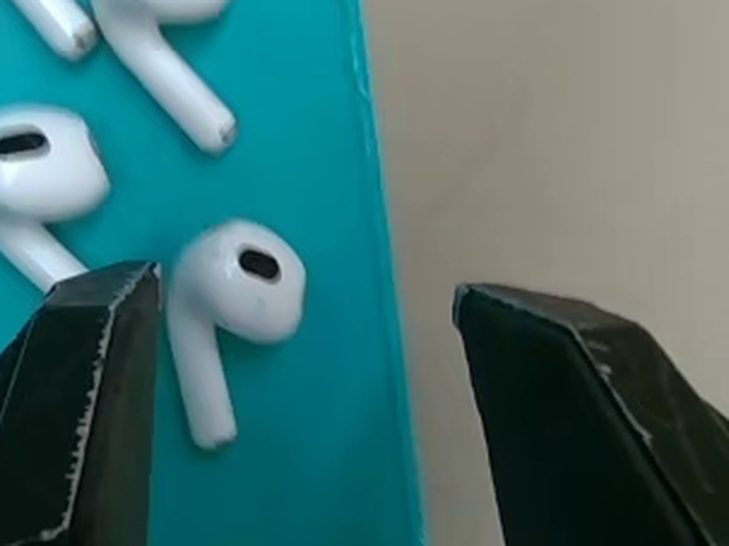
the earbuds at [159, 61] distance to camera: 12.5 cm
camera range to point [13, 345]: 7.6 cm
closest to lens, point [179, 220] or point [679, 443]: point [679, 443]
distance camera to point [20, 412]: 6.7 cm
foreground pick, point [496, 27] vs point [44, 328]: point [44, 328]
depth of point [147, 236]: 13.1 cm
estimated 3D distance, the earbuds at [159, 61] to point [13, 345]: 6.1 cm
